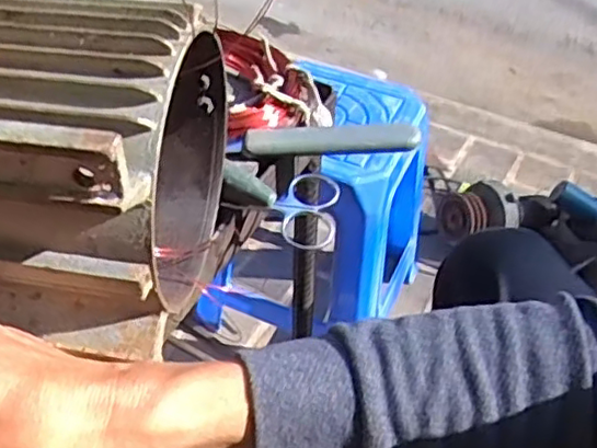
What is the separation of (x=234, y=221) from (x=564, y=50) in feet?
7.881

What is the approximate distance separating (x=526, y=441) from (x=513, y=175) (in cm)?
150.8

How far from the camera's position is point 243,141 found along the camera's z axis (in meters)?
0.515

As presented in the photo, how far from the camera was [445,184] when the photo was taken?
1766mm

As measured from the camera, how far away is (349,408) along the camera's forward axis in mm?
309

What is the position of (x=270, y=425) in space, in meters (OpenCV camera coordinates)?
(-0.013, 0.087, 0.305)

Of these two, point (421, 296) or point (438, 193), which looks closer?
point (421, 296)

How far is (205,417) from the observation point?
0.296 metres

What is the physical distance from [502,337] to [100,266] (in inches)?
7.24

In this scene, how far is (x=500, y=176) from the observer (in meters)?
1.822

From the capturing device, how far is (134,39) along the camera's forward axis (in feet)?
1.031

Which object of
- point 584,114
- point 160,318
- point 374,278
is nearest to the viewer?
point 160,318

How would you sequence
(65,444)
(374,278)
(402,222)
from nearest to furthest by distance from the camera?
(65,444) → (374,278) → (402,222)

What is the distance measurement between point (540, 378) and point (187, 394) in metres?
0.152

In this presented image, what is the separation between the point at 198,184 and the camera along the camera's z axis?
45.5 centimetres

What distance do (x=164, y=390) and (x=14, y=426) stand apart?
63 millimetres

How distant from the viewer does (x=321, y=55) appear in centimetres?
254.7

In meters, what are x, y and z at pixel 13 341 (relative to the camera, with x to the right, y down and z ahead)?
(-0.132, 0.054, 0.314)

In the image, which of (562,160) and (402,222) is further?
(562,160)

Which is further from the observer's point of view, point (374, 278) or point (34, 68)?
point (374, 278)

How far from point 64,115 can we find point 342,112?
896 mm

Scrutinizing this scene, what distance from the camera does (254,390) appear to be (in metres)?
0.303

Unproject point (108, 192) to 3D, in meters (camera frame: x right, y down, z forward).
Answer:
(-0.074, -0.012, 0.269)
